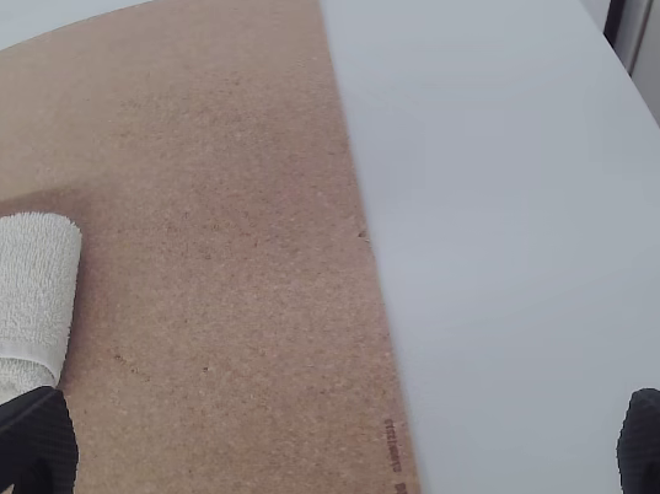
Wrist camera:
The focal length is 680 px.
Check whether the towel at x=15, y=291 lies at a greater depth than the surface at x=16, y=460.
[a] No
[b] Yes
b

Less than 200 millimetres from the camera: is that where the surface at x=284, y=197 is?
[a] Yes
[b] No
b

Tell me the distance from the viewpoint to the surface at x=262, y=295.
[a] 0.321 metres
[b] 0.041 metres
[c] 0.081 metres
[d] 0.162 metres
a

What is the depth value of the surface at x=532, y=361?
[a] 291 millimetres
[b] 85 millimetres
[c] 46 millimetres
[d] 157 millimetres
a

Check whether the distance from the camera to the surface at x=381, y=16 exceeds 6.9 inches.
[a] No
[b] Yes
b

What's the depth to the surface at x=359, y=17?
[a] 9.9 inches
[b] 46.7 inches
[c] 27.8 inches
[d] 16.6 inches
d

